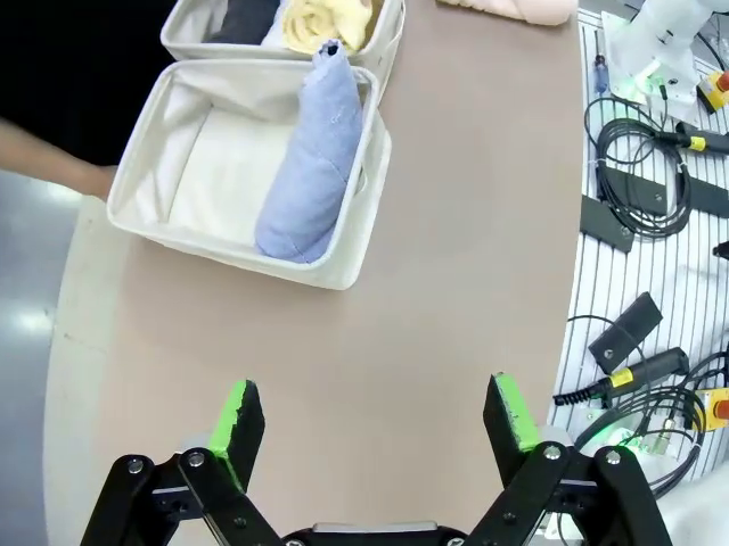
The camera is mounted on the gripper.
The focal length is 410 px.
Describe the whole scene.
A black two-fingered gripper with green pads reaches in over a tan work surface. Two white bins holding rolled cloths sit towards the upper left, with a person's arm beside them. On the right is a ribbed pale surface with coiled black cables, dark plates and parts of white robotic equipment.
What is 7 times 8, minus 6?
50
I need the actual distance from the surface at column 35, row 203 to the surface at column 54, row 499, not the on-screen one. Answer in mm.
1479 mm
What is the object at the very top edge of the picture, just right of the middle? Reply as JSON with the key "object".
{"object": "pale pink roll, apparently cloth"}
Checking: how far is the dark grey roll at column 242, row 17 from the surface at column 136, row 237? Answer in mm.
343 mm
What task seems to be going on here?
Sorting rolled cloths into bins
dist the surface at column 682, row 237 to the surface at column 324, row 261? Answer in mm.
682 mm
